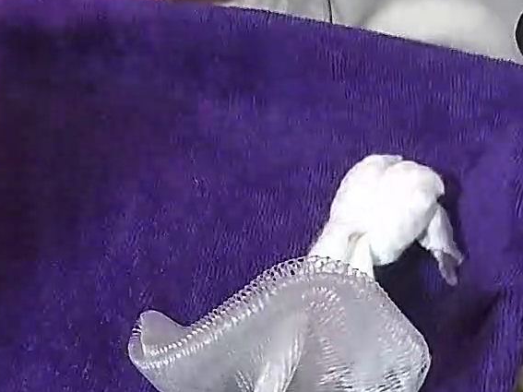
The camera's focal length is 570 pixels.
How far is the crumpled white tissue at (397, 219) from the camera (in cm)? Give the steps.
Real span ≈ 3.5 cm
Opposite edges: (333, 199), (454, 238)
Span in the image = √((454 - 333)² + (238 - 199)²) = 127 px
Distance from the camera = focal length · real span / span in the image = 570 · 3.5 / 127 = 15.7 cm
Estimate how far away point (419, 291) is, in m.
0.15
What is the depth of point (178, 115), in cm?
19.9
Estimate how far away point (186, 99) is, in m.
0.20
